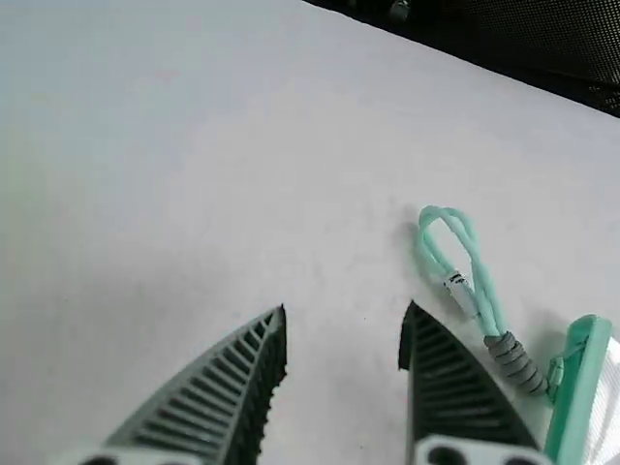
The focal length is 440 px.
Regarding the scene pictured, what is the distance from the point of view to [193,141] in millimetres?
259

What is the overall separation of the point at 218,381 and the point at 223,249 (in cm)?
13.9

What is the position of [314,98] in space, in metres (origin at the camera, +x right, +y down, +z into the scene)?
(0.009, -0.087, 0.294)

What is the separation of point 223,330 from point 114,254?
6.6 cm

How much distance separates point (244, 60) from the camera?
0.29 m

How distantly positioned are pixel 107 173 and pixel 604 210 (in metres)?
0.32

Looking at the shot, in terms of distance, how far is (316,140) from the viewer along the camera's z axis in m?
0.28

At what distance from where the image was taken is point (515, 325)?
24.7cm

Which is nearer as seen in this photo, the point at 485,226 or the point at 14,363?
the point at 14,363

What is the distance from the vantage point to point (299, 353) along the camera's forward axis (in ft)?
0.71

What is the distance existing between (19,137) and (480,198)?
0.27m

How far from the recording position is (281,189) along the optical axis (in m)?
0.26

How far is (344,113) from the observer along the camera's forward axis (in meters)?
0.29

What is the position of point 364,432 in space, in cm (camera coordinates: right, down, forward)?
(3.0, 9.5, 20.6)

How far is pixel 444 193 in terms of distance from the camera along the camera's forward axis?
0.28 meters

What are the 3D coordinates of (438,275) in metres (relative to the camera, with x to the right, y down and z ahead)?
(0.079, 0.027, 0.253)

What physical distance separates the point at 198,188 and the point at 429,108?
17.3 cm

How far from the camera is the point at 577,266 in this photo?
0.899ft

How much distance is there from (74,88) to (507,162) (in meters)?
0.28
